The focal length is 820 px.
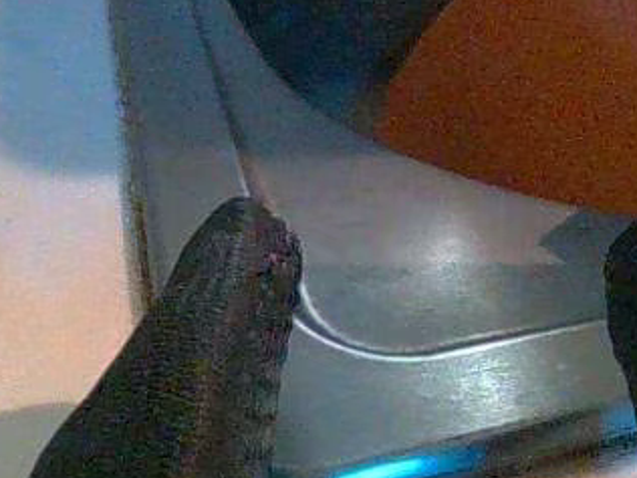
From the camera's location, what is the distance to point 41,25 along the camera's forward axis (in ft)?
0.75

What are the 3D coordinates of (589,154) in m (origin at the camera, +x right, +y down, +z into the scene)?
(0.075, -0.023, 0.220)

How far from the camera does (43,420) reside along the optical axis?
125 mm

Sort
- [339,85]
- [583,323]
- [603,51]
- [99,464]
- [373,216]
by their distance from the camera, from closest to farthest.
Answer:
[99,464], [583,323], [373,216], [603,51], [339,85]

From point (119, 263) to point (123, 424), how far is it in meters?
0.09

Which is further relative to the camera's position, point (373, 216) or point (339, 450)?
point (373, 216)

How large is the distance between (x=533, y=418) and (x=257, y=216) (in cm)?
5.0

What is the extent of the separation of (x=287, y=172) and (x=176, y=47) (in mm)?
67

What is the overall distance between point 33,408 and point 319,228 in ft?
0.18

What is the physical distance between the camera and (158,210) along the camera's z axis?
0.16 meters

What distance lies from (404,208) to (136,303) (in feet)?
0.17

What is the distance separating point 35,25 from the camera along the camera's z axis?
0.23m

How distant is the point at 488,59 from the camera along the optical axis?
0.25m

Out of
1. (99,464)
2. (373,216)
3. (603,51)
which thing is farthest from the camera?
(603,51)

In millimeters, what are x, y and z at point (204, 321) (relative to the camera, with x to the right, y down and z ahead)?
(-11, 8, 78)

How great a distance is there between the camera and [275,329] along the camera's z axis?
0.10 metres

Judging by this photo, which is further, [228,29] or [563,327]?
[228,29]

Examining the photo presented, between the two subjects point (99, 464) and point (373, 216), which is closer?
point (99, 464)

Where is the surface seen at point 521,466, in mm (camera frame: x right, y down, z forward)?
(29, 32, 114)

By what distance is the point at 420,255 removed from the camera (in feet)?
0.47

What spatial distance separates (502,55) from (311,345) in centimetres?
15.2

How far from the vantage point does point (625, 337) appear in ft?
0.32

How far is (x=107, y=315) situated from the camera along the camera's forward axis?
0.14 m
